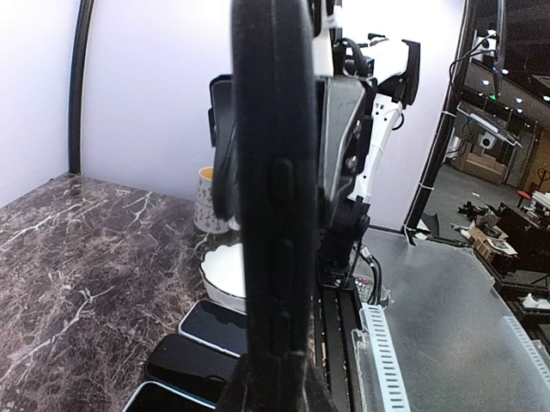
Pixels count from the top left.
the point at (389, 158) camera distance	28 inches.
the point at (322, 313) depth estimate	18 inches.
the point at (320, 246) z distance from camera	23 inches.
the point at (424, 45) camera depth	23 inches.
the point at (70, 388) distance from viewpoint	9 inches.
depth margin the point at (449, 209) over the point at (30, 89)	127 inches.
